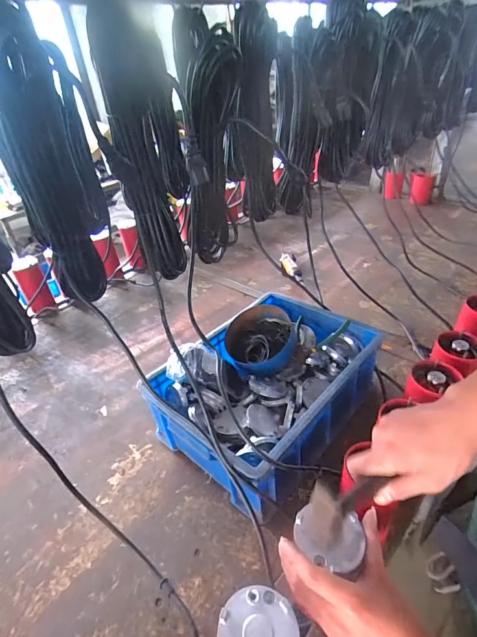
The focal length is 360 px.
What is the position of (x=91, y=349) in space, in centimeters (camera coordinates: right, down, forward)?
(-40.9, 8.8, 100.9)

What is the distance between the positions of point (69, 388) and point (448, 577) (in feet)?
2.70

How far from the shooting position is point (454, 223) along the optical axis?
1.57 meters

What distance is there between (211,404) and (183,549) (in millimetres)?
233

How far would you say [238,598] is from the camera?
0.36 meters

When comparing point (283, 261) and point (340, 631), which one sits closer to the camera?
point (340, 631)

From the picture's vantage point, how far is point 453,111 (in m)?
1.27

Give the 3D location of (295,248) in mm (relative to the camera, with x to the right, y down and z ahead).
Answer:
(228, -277, 1438)

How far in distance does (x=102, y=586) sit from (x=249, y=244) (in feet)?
3.80

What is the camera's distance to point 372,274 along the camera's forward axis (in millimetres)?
1194

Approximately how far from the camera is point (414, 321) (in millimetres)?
982

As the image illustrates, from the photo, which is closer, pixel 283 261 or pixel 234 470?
pixel 234 470

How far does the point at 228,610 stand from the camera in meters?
0.35

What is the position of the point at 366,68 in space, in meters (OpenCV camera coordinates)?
(0.318, -0.621, 0.900)

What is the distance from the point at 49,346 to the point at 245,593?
90.5cm

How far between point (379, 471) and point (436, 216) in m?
1.59

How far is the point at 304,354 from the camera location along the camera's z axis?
739mm

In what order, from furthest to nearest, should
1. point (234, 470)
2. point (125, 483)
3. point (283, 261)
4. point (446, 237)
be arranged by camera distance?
point (446, 237), point (283, 261), point (125, 483), point (234, 470)

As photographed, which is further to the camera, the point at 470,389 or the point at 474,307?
the point at 474,307

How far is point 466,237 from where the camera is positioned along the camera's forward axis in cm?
144.8

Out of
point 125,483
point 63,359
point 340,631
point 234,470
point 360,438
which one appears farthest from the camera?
point 63,359

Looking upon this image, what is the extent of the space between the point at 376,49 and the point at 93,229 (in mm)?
793

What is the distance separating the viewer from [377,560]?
0.39m
